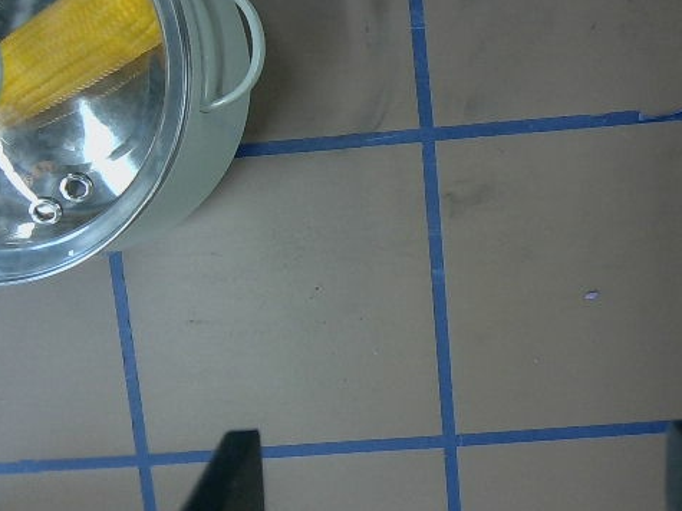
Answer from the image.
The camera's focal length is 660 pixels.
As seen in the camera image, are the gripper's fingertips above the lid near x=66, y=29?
No
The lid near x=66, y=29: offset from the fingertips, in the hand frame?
Left 0.215 m, up 0.133 m and forward 0.245 m
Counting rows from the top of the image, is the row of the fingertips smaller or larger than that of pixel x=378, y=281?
Larger
